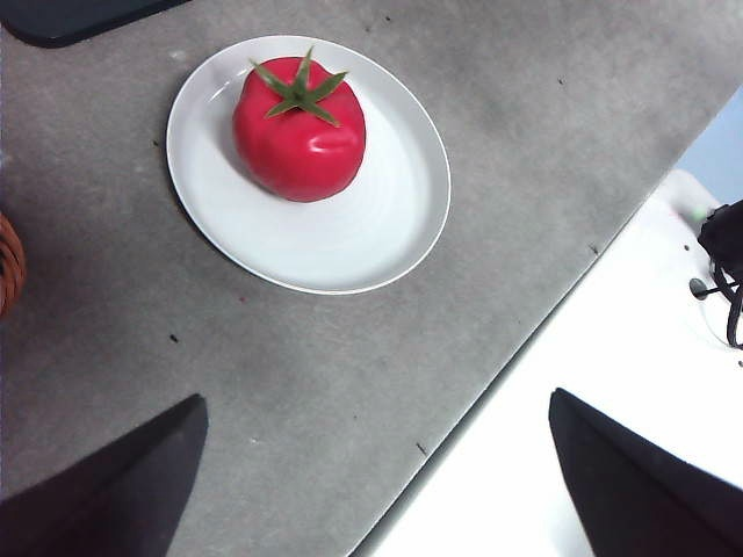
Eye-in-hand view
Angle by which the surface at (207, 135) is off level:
13 deg
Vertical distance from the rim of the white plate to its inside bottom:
1.4 cm
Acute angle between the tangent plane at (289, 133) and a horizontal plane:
29 deg
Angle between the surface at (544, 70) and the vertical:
90 deg
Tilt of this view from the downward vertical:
27 deg
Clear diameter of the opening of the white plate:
17.5 cm
